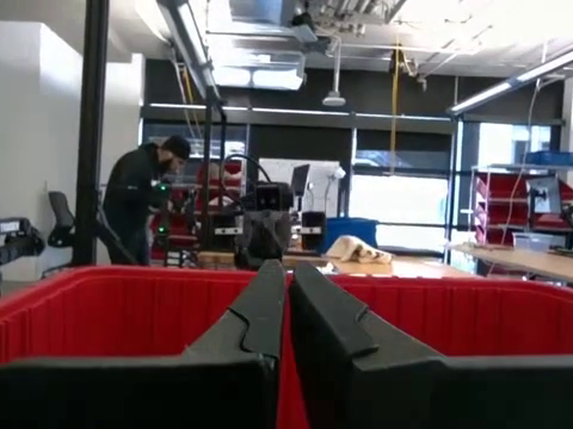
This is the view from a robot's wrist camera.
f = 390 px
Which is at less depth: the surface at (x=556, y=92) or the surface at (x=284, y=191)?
The surface at (x=284, y=191)
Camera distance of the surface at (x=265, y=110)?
Approx. 5.37 m
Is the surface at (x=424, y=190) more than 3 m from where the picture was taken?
Yes
